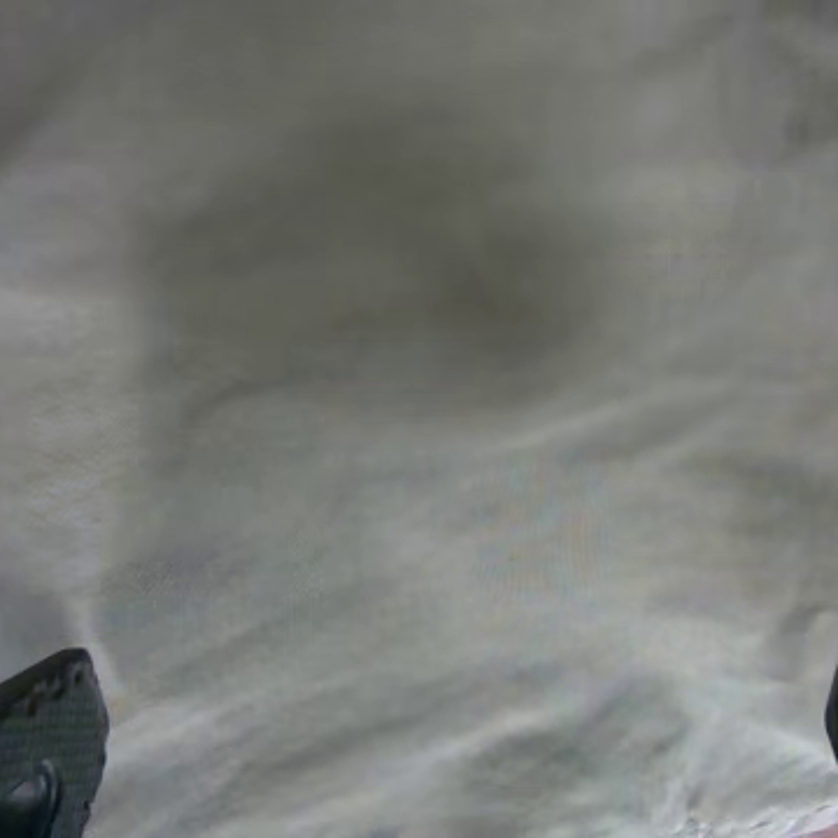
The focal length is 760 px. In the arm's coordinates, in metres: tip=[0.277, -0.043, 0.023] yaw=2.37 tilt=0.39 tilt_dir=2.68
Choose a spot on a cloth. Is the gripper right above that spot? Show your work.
Cloth: pixel (452, 368)
Where the gripper would land: (386, 546)
Gap right in the image ≈ 0.012 m
Gap up in the image ≈ 0.030 m
Image right, in the arm's axes = (cos(yaw), sin(yaw)) = (cos(2.37), sin(2.37)) = (-0.717, 0.697)
Image up, in the arm's axes = (-sin(yaw), cos(yaw)) = (-0.697, -0.717)
Move = gap right × image right + gap up × image up = 0.012 × (-0.717, 0.697) + 0.030 × (-0.697, -0.717) = (-0.030, -0.013) m
Target = tip + move = (0.277, -0.043) + (-0.030, -0.013) = (0.247, -0.056) m
Distance to move = √((-0.030)² + (-0.013)²) = 0.033 m
Lined up (within 0.02 m)? 0.033 ≥ 0.02, so no
